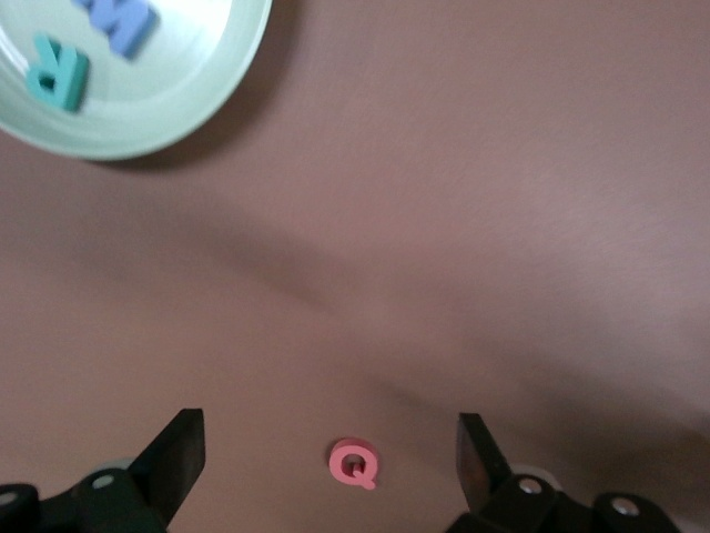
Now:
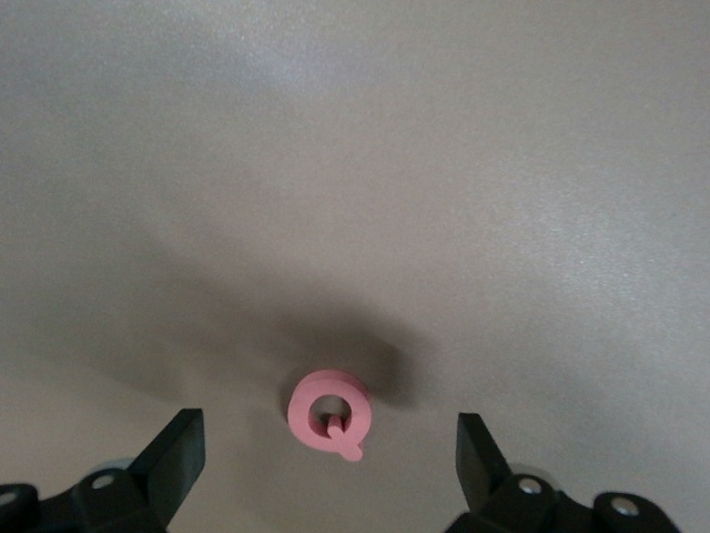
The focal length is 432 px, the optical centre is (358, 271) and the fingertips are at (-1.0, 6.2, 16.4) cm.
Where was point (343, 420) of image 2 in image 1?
[362, 466]
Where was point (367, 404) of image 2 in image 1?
[375, 457]
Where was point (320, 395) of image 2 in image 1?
[346, 454]
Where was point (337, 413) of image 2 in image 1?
[359, 462]
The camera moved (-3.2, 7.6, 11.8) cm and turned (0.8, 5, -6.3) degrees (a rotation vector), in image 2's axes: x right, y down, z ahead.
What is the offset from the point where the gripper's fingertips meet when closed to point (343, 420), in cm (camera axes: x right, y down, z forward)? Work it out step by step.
Match in image 1: (362, 466)
Lens distortion: small
Without the rotation = (362, 466) rotated by (-0.8, -5, 6.3) degrees = (302, 472)
Shift in y = 472 - 420 = 52 px
Pixels from centre = 472 - 271 = 201 px
Depth = (focal length × move down - pixels from centre × move ahead) / shift = (432 × 7.6 - 201 × 11.8) / 52 = (3283.2 - 2371.8) / 52 = 911.4 / 52 = 17.5 cm
Right of the camera = (x - centre x) × depth / focal length = (343 - 358) × 17.5 / 432 = -0.6 cm
Down from the camera = (y - centre y) × depth / focal length = (420 - 271) × 17.5 / 432 = 6.0 cm
From the fingertips = (right, down, depth) - fingertips = (-0.6, 6.0, 17.5) - (-1.0, 6.2, 16.4) = (0.4, -0.2, 1.1) cm
Between the fingers? maybe
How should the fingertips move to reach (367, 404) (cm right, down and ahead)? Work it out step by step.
Match in image 1: (375, 457)
Lens distortion: small
Without the rotation = (375, 457) rotated by (-0.8, -5, 6.3) degrees = (316, 463)
Shift in y = 463 - 404 = 59 px
Pixels from centre = 463 - 271 = 192 px
Depth = (focal length × move down - pixels from centre × move ahead) / shift = (432 × 7.6 - 192 × 11.8) / 59 = (3283.2 - 2265.6) / 59 = 1017.6 / 59 = 17.2 cm
Right of the camera = (x - centre x) × depth / focal length = (367 - 358) × 17.2 / 432 = 0.4 cm
Down from the camera = (y - centre y) × depth / focal length = (404 - 271) × 17.2 / 432 = 5.3 cm
From the fingertips = (right, down, depth) - fingertips = (0.4, 5.3, 17.2) - (-1.0, 6.2, 16.4) = (1.4, -0.9, 0.8) cm
Between the fingers? maybe
